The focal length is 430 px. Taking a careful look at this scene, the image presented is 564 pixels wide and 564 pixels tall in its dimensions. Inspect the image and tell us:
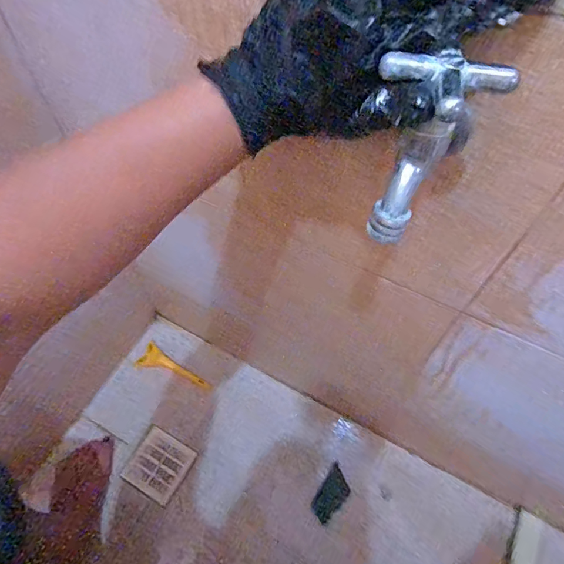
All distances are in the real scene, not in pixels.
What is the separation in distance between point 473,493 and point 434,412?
141mm

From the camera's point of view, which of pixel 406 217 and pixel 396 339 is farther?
pixel 396 339

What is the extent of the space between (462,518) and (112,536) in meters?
0.569

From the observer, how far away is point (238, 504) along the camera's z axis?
0.736 meters

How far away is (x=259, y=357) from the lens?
0.827 metres

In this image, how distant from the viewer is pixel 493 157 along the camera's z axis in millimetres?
267

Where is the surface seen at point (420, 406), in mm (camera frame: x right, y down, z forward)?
(243, 217, 745)

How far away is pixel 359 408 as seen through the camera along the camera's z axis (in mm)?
778

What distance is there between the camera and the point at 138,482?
2.405ft

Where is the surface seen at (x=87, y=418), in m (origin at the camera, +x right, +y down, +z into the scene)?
(-0.350, 0.246, 0.769)

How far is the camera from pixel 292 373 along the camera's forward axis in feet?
2.693

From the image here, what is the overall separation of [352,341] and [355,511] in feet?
0.945

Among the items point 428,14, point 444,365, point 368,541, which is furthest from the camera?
point 368,541

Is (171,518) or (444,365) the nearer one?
(444,365)

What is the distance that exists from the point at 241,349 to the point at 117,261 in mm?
612

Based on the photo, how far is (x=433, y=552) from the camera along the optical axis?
681mm

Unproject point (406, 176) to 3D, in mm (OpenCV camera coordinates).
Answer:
(68, -57, 232)

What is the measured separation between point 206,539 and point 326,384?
0.329 meters

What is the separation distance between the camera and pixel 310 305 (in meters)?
0.825

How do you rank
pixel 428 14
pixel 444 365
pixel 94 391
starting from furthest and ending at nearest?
pixel 94 391 > pixel 444 365 > pixel 428 14

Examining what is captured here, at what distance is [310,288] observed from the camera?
2.695 feet

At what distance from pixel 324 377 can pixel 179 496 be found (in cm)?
32.7
